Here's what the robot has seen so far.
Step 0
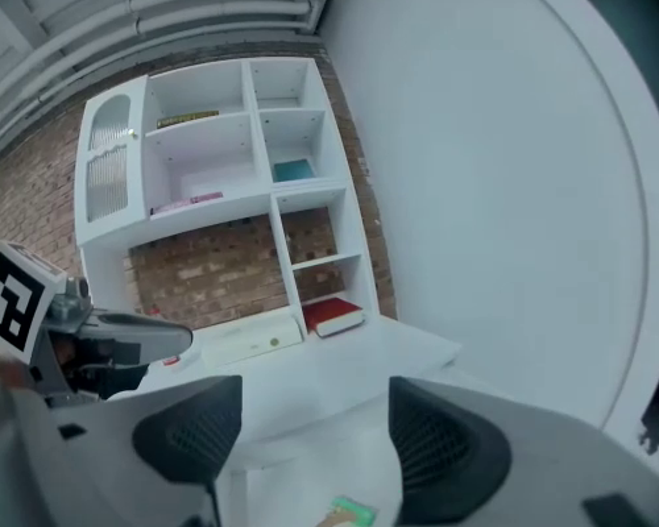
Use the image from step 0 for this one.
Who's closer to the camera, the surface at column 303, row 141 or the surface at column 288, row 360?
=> Of the surface at column 288, row 360 and the surface at column 303, row 141, the one nearer the lens is the surface at column 288, row 360.
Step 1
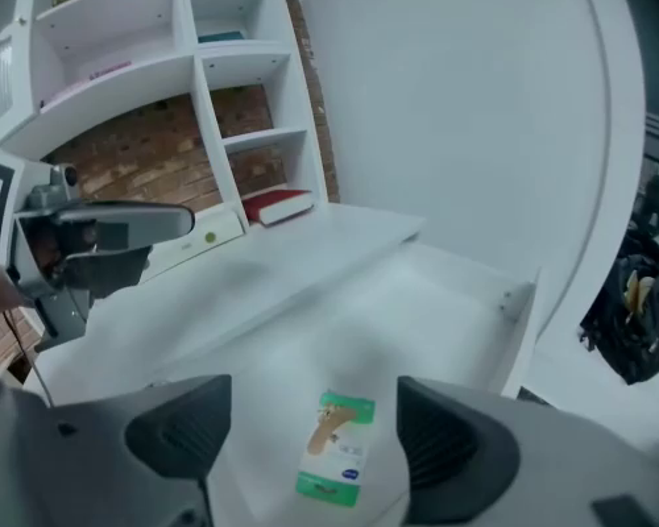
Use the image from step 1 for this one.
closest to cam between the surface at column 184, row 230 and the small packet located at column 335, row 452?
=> Between the surface at column 184, row 230 and the small packet located at column 335, row 452, the one more in the foreground is the surface at column 184, row 230.
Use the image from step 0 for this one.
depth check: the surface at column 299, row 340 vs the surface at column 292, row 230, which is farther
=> Given the surface at column 299, row 340 and the surface at column 292, row 230, the farther one from the lens is the surface at column 292, row 230.
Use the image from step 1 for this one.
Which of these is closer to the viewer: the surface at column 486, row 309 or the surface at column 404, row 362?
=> Of the surface at column 486, row 309 and the surface at column 404, row 362, the shallower in depth is the surface at column 404, row 362.
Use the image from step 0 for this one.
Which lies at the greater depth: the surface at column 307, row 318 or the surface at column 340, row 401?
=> Between the surface at column 340, row 401 and the surface at column 307, row 318, the one that lies farther from the camera is the surface at column 307, row 318.
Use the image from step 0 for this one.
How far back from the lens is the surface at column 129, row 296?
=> The depth of the surface at column 129, row 296 is 60.2 cm.
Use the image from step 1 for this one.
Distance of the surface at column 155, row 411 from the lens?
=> Measured from the camera, the surface at column 155, row 411 is 3.5 cm away.
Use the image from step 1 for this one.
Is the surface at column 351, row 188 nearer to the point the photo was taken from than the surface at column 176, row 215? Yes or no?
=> no
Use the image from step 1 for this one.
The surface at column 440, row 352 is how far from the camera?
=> Along the camera's viewing axis, the surface at column 440, row 352 is 28.7 cm out.
